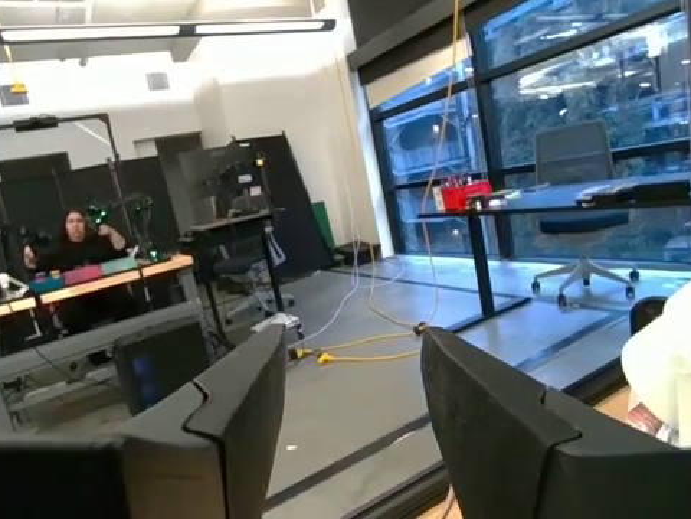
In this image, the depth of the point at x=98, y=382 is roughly 2.9 m.
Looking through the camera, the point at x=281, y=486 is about 1.8 m away.
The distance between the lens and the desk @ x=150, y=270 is 2.5 m.
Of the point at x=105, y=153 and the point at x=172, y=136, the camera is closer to the point at x=105, y=153.
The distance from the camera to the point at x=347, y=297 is 4.2 m.
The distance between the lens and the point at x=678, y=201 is 1.7 m.
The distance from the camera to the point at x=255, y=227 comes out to 3.1 m.
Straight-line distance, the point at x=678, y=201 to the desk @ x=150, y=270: 2.4 m.
